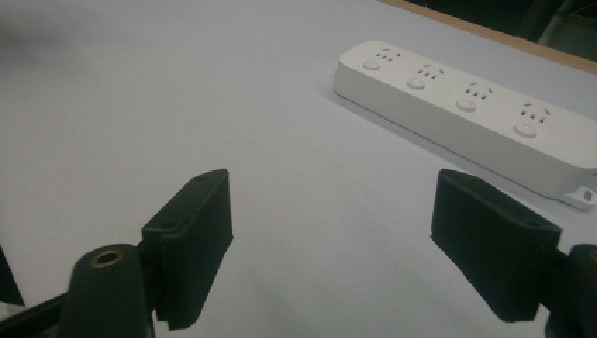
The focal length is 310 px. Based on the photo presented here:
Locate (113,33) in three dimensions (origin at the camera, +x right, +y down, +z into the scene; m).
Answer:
(-0.215, -0.158, 0.353)

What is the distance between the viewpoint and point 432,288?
16.2 cm

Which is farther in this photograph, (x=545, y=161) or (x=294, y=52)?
(x=294, y=52)

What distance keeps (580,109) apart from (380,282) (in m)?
0.280

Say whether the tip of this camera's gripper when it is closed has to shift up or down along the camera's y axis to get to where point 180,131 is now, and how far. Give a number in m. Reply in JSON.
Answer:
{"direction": "up", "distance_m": 0.035}

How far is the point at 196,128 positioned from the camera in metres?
0.242

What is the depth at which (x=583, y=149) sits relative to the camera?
198mm

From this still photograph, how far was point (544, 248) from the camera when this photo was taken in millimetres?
66

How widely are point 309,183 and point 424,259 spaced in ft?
0.275

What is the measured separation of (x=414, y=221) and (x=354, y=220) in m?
0.038

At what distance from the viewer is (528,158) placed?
20.2cm

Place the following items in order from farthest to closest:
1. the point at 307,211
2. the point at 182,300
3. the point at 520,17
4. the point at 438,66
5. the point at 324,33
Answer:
1. the point at 520,17
2. the point at 324,33
3. the point at 438,66
4. the point at 307,211
5. the point at 182,300

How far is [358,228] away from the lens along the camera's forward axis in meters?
0.185

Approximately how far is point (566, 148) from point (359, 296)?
0.169 meters

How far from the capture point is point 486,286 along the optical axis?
7.7 cm

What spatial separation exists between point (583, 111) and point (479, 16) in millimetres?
1382

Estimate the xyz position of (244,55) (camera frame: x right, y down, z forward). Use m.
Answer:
(-0.058, -0.122, 0.329)

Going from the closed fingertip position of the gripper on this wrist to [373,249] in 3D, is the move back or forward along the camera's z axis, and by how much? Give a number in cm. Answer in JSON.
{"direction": "forward", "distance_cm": 6.3}

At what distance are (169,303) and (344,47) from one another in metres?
0.342

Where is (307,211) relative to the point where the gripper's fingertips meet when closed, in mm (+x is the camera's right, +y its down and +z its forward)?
(-3, 20, 79)

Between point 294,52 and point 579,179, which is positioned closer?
point 579,179

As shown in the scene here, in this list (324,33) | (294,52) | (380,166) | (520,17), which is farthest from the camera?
(520,17)

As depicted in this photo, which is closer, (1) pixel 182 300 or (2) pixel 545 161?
(1) pixel 182 300

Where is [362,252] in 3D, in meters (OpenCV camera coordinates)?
(0.037, 0.048, 0.174)

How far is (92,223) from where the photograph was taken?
178 mm

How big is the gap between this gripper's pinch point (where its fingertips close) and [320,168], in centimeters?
10.7

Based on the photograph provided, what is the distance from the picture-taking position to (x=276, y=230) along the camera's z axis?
18.1cm
